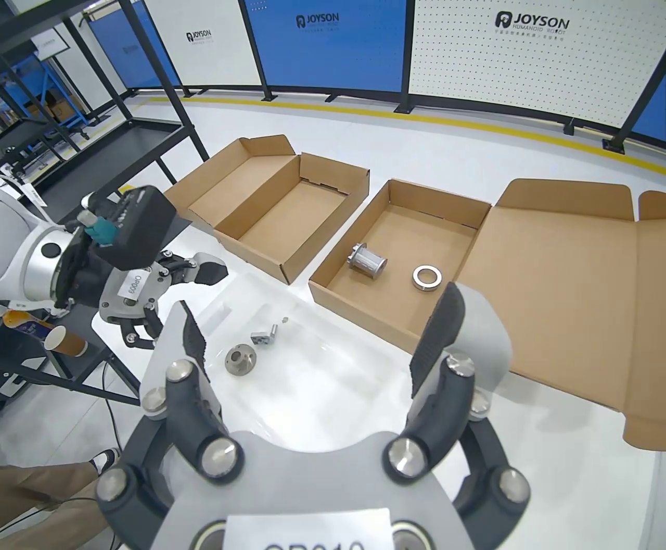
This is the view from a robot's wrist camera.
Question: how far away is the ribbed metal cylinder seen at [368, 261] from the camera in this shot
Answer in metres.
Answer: 0.447

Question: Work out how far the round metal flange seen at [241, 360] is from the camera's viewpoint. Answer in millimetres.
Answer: 419

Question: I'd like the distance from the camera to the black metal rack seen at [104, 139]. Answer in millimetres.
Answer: 809

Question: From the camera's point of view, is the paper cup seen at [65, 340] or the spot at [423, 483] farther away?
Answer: paper cup seen at [65, 340]

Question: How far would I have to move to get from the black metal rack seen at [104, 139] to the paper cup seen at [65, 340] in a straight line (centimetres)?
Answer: 65.5

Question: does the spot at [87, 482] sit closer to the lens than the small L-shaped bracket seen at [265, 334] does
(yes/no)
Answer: no

